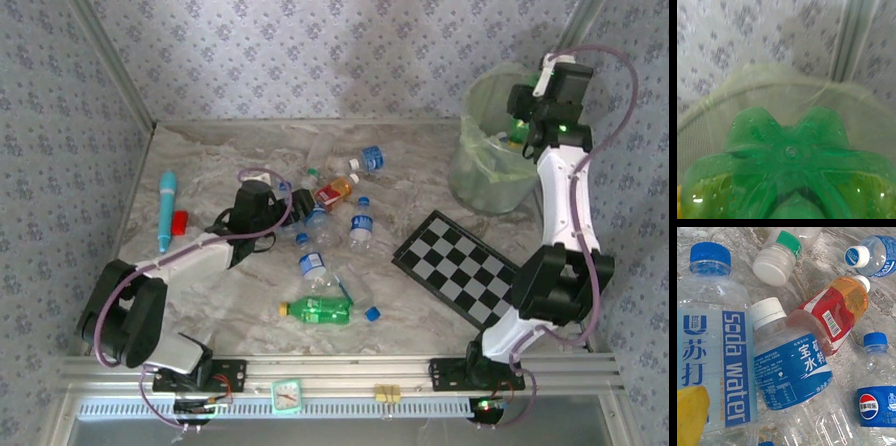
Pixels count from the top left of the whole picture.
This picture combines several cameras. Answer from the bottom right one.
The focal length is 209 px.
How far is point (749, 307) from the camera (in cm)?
16.2
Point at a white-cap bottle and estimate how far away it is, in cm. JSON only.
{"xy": [790, 371], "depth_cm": 15.8}
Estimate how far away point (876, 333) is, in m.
0.272
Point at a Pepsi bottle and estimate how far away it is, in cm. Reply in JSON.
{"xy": [883, 403], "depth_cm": 22.1}
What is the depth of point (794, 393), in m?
0.157
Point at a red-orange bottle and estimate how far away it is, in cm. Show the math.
Pixel: (835, 310)
Edge pixels: (818, 292), (854, 323)
Size in pixels = sqrt((854 - 818)^2 + (323 - 292)^2) = 48 px
Actual size: about 5.1 cm
Distance from the camera = focal length * actual size / size in pixels = 209 * 5.1 / 48 = 22.2 cm
